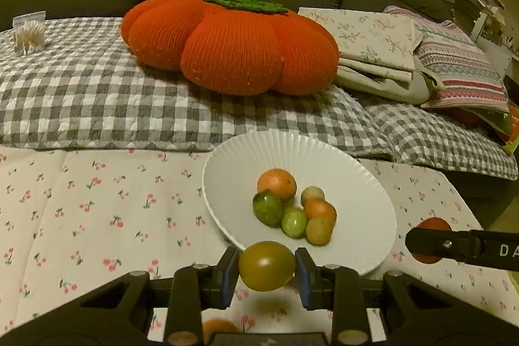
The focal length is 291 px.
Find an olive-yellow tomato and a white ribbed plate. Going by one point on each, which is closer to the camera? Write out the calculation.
Olive-yellow tomato: at (266, 265), depth ≈ 14.5 cm
White ribbed plate: at (364, 192), depth ≈ 33.9 cm
Compare the depths: 14.5 < 33.9
Answer: olive-yellow tomato
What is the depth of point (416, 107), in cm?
59.2
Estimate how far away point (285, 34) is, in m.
0.36
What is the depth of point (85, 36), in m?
0.46
